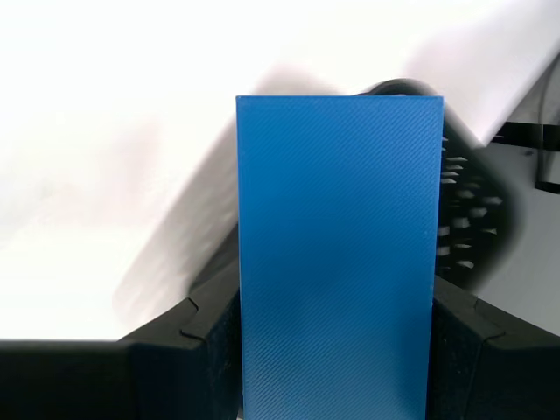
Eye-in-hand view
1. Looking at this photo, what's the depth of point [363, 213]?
71 millimetres.
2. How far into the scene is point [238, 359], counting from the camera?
78 millimetres.
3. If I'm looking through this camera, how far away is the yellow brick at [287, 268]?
No yellow brick in view.
